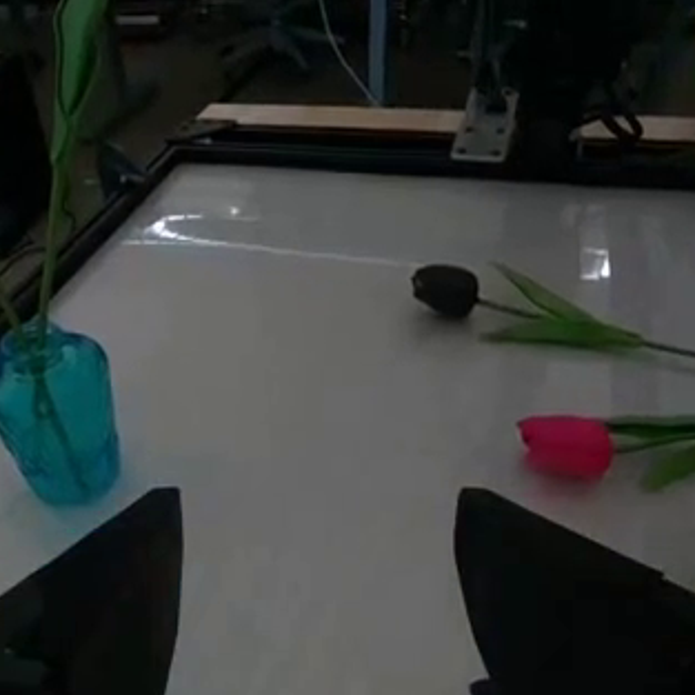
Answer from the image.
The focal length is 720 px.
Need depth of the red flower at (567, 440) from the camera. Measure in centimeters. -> 37.9 cm
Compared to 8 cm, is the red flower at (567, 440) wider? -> No
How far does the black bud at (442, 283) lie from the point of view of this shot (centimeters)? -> 49.7 cm
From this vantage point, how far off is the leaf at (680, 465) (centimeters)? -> 39.0 cm
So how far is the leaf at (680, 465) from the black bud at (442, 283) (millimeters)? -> 189 mm
